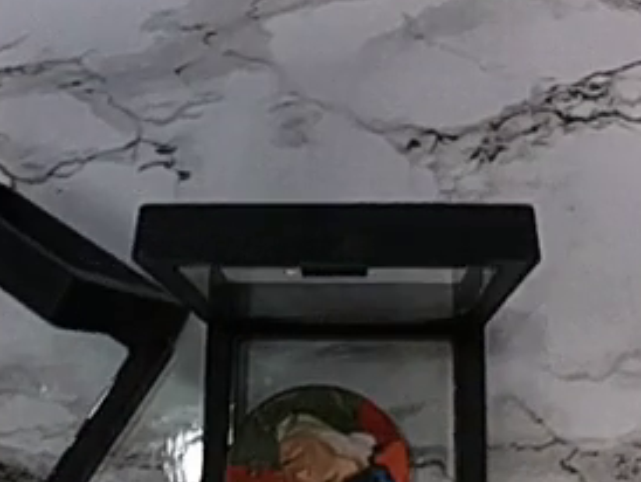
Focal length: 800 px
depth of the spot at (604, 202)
21.5 cm.
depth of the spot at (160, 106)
23.2 cm.
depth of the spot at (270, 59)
23.5 cm.
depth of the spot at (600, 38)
23.2 cm.
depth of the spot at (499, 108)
22.6 cm.
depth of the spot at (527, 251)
13.1 cm.
